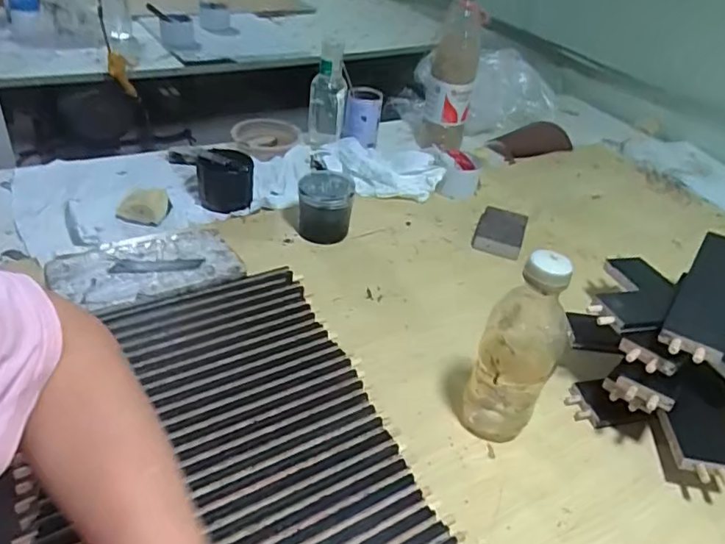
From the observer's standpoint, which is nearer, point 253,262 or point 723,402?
point 723,402

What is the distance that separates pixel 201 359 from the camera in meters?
0.560

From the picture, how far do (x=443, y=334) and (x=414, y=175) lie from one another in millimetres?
339

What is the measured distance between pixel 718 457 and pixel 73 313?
1.985 feet

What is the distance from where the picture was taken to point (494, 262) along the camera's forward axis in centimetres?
85.2

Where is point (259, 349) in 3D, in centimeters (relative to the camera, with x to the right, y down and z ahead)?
(-10.5, 7.9, 58.1)

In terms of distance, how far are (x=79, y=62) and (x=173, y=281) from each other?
2.833 ft

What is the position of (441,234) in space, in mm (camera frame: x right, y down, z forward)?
(124, -59, 895)

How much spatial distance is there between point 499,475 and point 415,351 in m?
0.175

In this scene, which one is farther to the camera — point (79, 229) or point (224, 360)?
point (79, 229)

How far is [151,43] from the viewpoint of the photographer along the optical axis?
133.4 centimetres

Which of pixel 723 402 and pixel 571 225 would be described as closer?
pixel 723 402

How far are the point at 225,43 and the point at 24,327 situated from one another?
1.276 meters

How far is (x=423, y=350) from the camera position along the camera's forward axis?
68.5 cm

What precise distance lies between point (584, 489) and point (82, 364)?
474 mm

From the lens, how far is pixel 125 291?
604 millimetres

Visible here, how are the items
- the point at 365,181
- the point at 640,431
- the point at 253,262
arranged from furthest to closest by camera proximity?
the point at 365,181 > the point at 253,262 > the point at 640,431

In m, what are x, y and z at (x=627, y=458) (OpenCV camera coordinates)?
(0.282, 0.198, 0.607)

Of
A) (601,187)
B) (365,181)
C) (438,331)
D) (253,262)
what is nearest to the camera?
(438,331)

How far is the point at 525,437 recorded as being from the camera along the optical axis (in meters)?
0.606

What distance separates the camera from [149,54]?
134.3 cm

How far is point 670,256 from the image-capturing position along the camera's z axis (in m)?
0.954

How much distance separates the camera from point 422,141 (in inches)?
46.27
